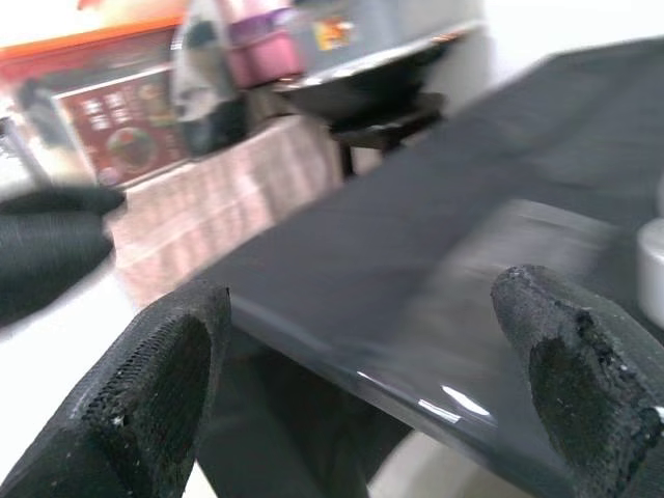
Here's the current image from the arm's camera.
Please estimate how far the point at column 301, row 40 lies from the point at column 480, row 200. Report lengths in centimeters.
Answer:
69.2 cm.
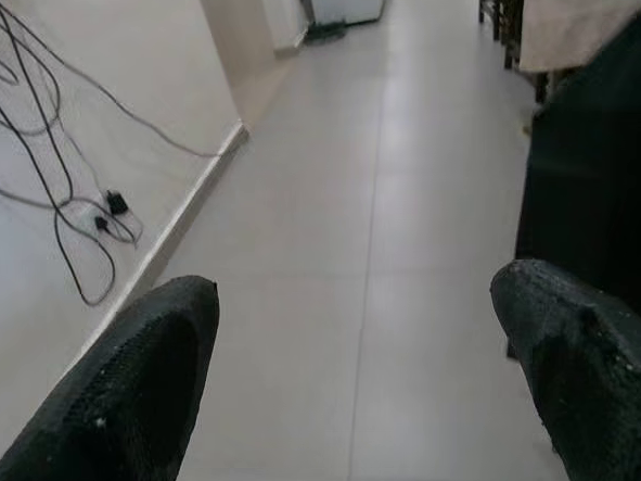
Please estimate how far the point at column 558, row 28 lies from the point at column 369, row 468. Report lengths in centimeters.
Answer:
92.7 cm.
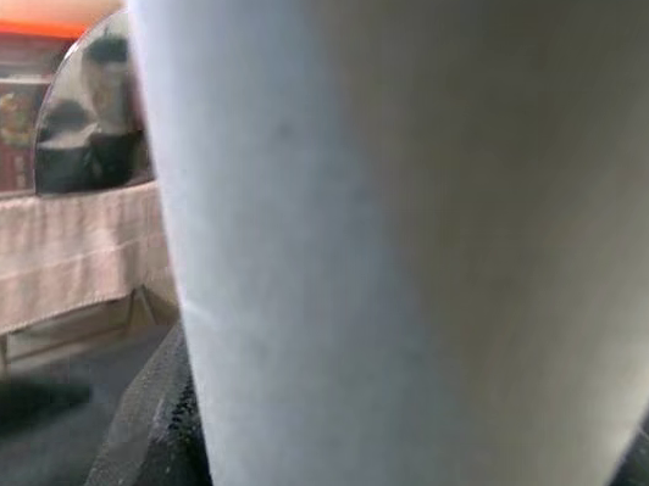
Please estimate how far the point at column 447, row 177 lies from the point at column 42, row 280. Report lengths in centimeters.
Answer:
96.0 cm.
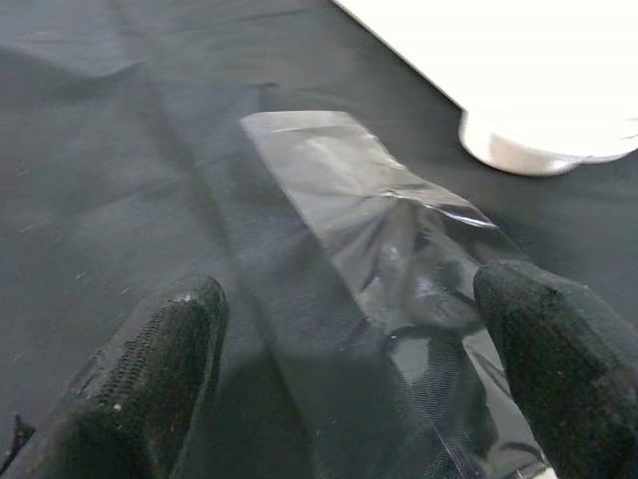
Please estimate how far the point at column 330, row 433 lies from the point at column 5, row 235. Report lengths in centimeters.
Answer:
13.0 cm.
